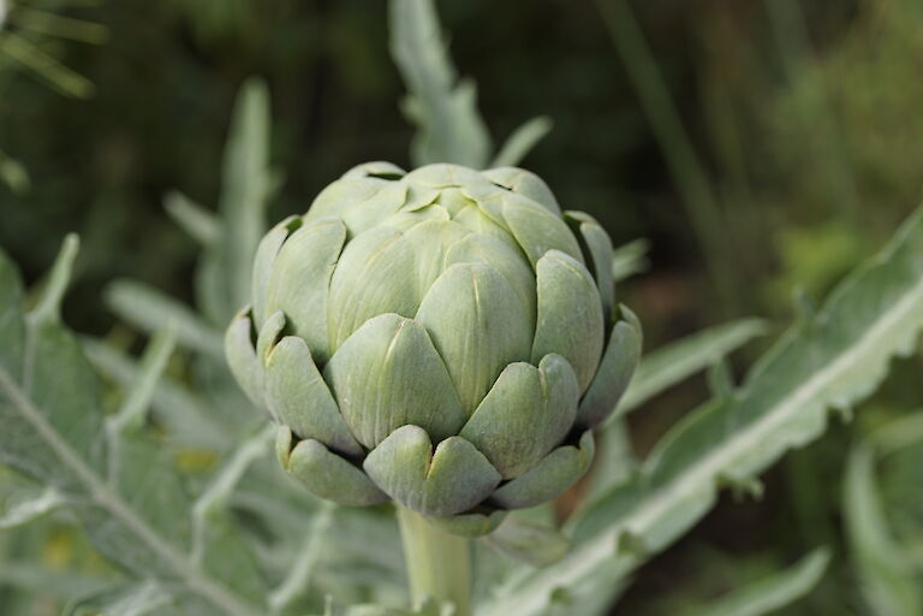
**Which is at a greater distance from the camera, the surface at (441, 138) or the surface at (563, 381)? Answer in a sentence.**
Between the surface at (441, 138) and the surface at (563, 381), the object deeper in the scene is the surface at (441, 138).

**Checking: how far is the artichoke at (435, 343) from the surface at (563, 381)? Answer in a sentence.**
The 3D distance between the artichoke at (435, 343) and the surface at (563, 381) comes to 3.2 cm.

**i need the depth for the artichoke at (435, 343)
Answer in a sentence.**
The image puts the artichoke at (435, 343) at a depth of 41.7 cm.

**How far into the scene is the surface at (761, 404), counting from the camera? Answer in a sentence.**
The scene depth at the surface at (761, 404) is 53.2 cm.

**From where this photo was taken, how far away is the surface at (483, 259)? Answer in a sentence.**
The surface at (483, 259) has a depth from the camera of 42.2 cm.

**Checking: how far is the surface at (483, 259) from the surface at (761, 404)? Answer in a sentence.**
The surface at (483, 259) and the surface at (761, 404) are 14.6 cm apart.

